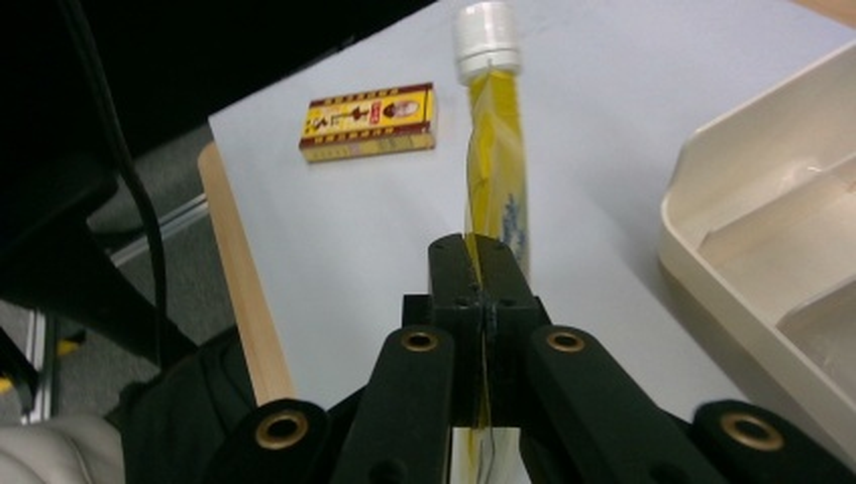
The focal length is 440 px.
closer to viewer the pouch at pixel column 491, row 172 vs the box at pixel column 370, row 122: pouch
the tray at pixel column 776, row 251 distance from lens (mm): 263
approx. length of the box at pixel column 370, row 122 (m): 0.122
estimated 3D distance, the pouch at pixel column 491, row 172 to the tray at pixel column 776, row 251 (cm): 24.1
